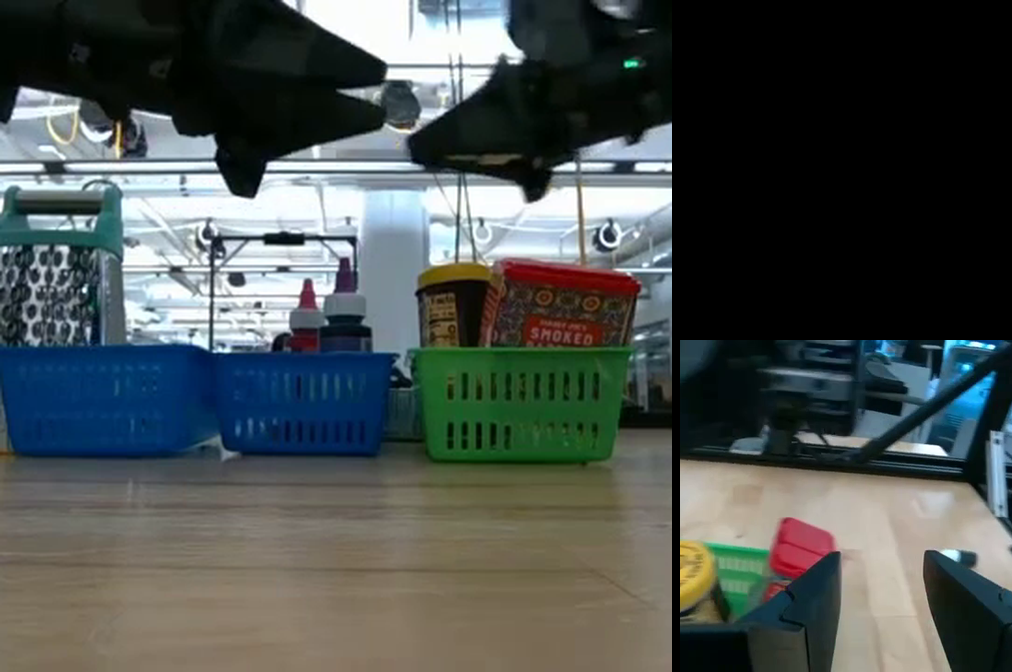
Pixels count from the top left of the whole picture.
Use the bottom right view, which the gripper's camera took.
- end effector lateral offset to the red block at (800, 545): left 49 millimetres
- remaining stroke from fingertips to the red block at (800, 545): 97 millimetres
